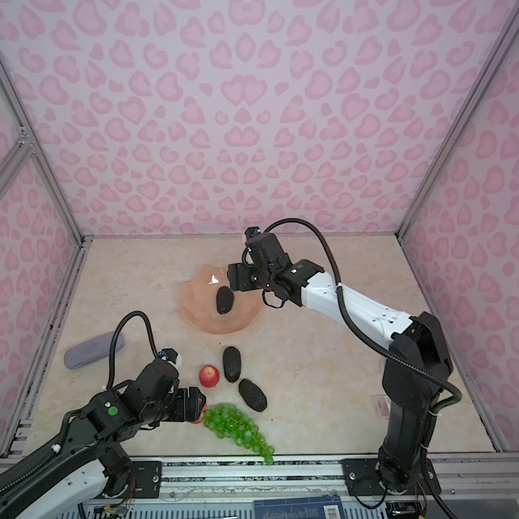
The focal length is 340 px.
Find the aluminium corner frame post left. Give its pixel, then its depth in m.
(64, 201), 1.132 m
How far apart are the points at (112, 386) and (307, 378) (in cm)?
51.8
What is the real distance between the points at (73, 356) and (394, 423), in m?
0.77
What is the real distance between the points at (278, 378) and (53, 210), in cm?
88.5
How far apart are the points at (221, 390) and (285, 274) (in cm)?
40.8
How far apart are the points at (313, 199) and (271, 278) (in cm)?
56.6
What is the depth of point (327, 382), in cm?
89.4
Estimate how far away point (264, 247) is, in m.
0.67
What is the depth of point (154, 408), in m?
0.64
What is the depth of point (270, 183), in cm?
110.5
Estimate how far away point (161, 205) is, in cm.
117.1
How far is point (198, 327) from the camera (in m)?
0.94
